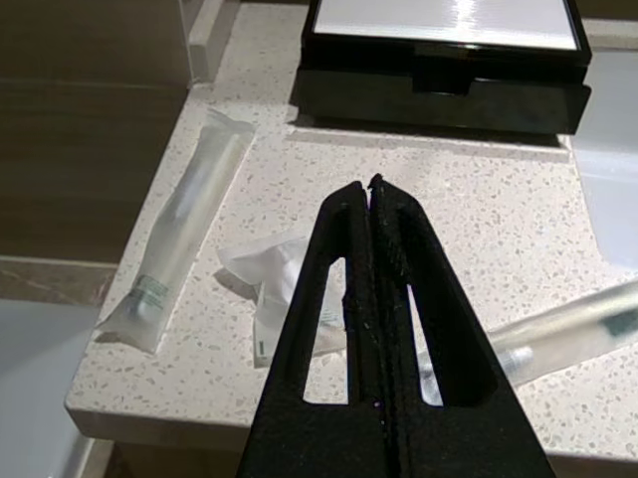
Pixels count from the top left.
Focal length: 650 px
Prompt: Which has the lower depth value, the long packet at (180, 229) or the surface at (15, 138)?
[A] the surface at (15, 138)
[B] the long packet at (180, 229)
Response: B

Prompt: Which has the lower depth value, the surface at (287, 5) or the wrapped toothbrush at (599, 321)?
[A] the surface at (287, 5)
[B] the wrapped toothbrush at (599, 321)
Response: B

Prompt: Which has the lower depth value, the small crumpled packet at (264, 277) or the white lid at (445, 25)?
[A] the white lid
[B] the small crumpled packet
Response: B

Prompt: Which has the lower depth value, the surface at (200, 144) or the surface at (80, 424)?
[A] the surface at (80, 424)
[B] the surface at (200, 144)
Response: A

